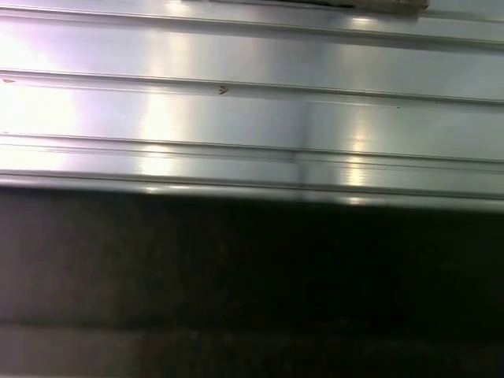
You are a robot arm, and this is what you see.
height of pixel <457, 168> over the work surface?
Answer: 0.0 cm
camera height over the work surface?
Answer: 20.2 cm
